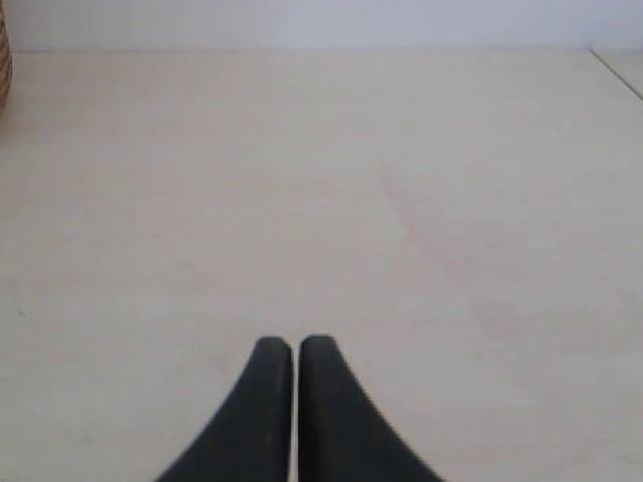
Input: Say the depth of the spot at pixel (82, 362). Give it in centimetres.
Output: 34 cm
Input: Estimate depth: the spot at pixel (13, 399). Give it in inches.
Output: 13 in
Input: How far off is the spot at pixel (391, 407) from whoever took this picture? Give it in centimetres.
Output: 33 cm
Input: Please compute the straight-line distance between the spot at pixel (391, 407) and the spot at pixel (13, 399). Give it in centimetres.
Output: 18 cm
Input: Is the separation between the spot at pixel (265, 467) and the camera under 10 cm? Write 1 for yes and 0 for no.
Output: 1
